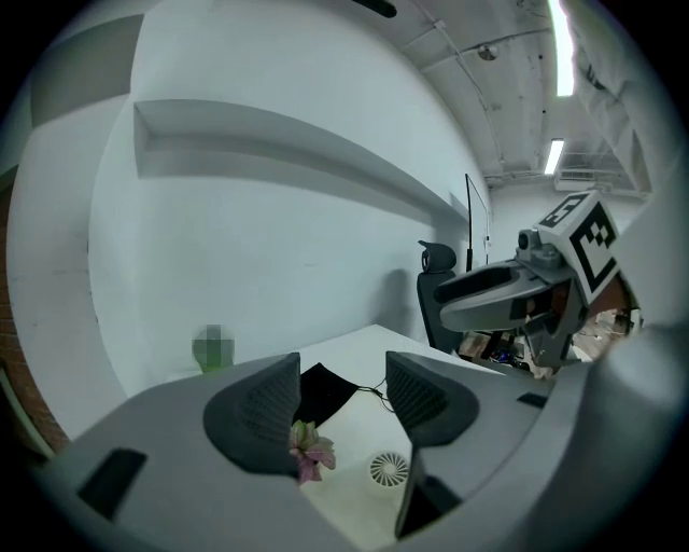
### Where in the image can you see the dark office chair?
436,294

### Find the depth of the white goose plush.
I can't answer that: there isn't a white goose plush in the photo.

